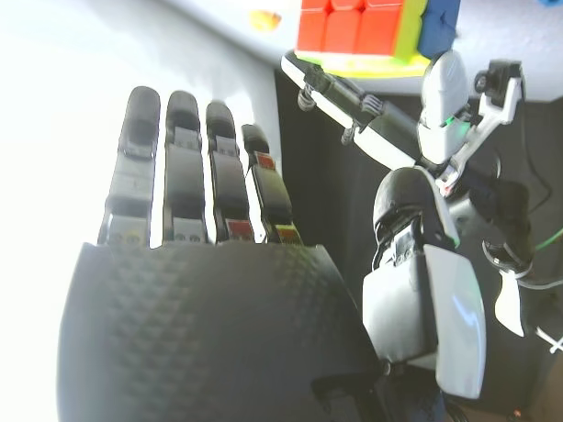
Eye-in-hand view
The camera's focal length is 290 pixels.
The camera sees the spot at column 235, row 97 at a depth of 47.6 cm.
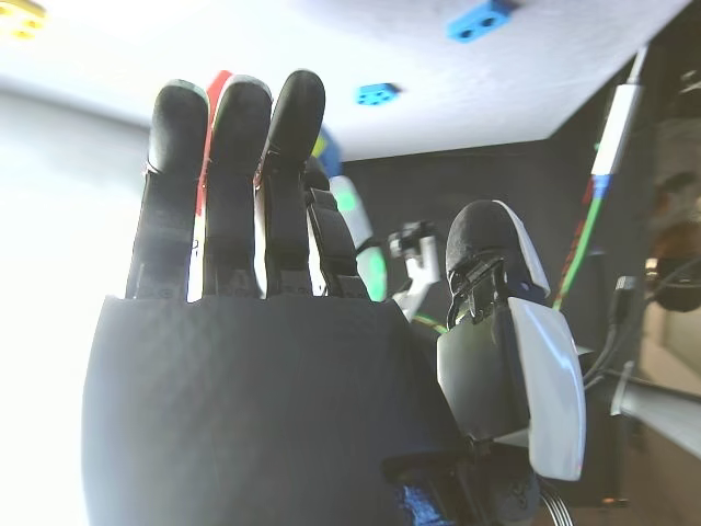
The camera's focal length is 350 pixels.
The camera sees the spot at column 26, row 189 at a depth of 31.7 cm.
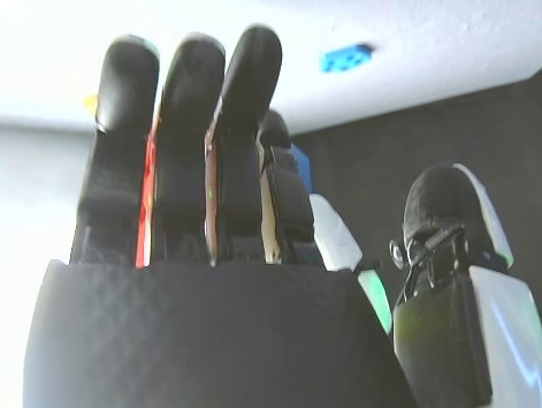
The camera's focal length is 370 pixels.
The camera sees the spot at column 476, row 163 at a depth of 74.1 cm.
